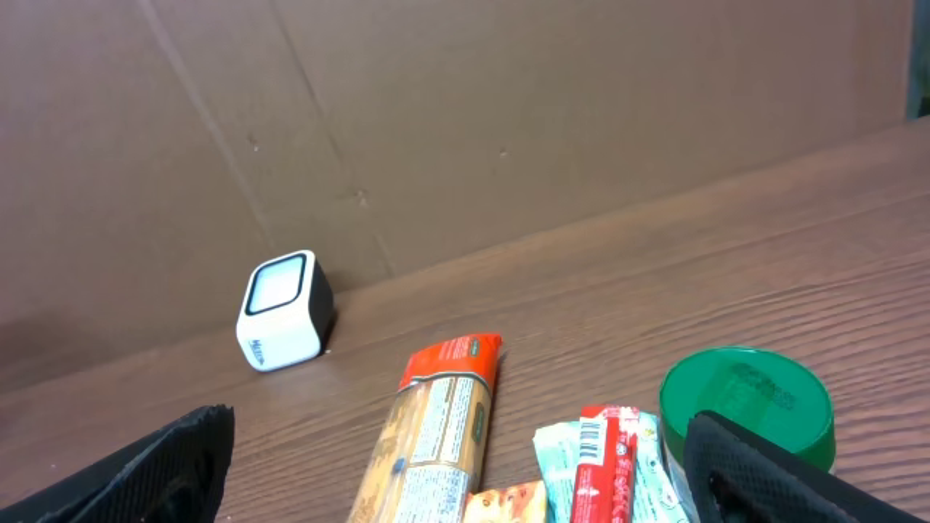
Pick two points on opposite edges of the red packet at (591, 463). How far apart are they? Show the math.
Actual size ≈ 1.9 cm
Edge pixels: (578, 462), (614, 465)
Size in pixels = √((614 - 578)² + (465 - 462)²) = 36 px
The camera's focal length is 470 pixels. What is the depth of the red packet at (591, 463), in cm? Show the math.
Distance from the camera = focal length · actual size / size in pixels = 470 · 1.9 / 36 = 24.8 cm
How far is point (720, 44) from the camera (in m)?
0.52
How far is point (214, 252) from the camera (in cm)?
65.8
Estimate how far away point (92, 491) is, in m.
0.06
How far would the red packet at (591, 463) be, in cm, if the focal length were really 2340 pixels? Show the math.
Distance from the camera = focal length · actual size / size in pixels = 2340 · 1.9 / 36 = 123.5 cm
